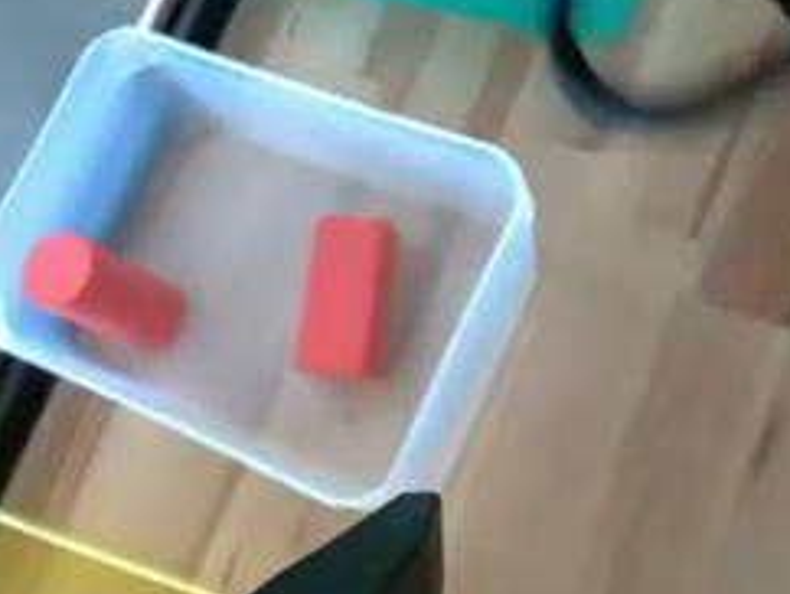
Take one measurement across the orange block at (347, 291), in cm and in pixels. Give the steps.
True size ~ 6.2 cm
Endpoints: (333, 378), (360, 217)
Size in pixels = sqrt((360 - 333)**2 + (378 - 217)**2) = 163 px
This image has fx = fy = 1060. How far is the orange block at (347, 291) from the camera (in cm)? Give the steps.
Depth = focal length * true size / size in pixels = 1060 * 6.2 / 163 = 40.3 cm
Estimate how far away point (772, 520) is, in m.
0.36
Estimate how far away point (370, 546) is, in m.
0.09
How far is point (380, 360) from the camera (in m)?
0.40
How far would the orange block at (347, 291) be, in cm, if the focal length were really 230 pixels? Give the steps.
Depth = focal length * true size / size in pixels = 230 * 6.2 / 163 = 8.7 cm
